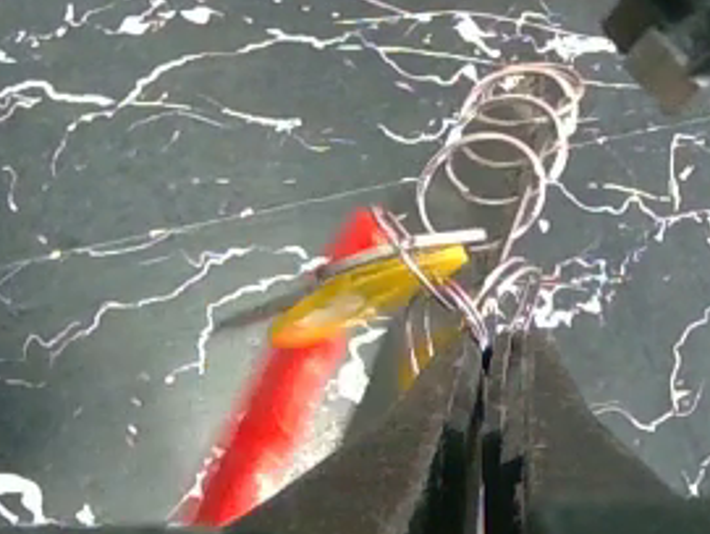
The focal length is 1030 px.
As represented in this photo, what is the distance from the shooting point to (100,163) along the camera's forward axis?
0.324 metres

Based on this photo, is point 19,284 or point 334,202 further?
point 334,202

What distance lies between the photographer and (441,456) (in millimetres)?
96

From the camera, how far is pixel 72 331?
1.007 feet

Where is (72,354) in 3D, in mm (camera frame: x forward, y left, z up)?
(305, 77, -24)

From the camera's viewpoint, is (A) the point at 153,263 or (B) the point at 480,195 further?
(B) the point at 480,195

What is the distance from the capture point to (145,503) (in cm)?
30.2

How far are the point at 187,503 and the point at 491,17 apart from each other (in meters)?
0.222

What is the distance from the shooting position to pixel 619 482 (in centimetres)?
8.5

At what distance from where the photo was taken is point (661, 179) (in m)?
0.429

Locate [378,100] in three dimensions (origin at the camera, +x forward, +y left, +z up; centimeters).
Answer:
(37.5, -0.9, 6.0)

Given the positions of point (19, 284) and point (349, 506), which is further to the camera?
point (19, 284)

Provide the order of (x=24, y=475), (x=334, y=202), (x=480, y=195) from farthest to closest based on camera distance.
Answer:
(x=480, y=195) > (x=334, y=202) > (x=24, y=475)

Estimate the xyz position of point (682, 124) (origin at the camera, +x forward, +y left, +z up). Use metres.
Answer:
(0.445, -0.146, 0.064)

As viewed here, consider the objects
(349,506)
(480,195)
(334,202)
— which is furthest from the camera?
(480,195)

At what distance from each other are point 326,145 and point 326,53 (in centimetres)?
3.5

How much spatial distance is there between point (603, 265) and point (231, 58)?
16.2 centimetres

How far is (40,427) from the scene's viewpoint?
29.6cm

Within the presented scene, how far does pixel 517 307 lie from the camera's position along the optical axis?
0.375 meters

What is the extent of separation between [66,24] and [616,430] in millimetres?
235

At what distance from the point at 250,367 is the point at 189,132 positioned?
7.7 centimetres

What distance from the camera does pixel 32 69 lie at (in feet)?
1.061

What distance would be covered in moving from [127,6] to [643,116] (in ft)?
0.714
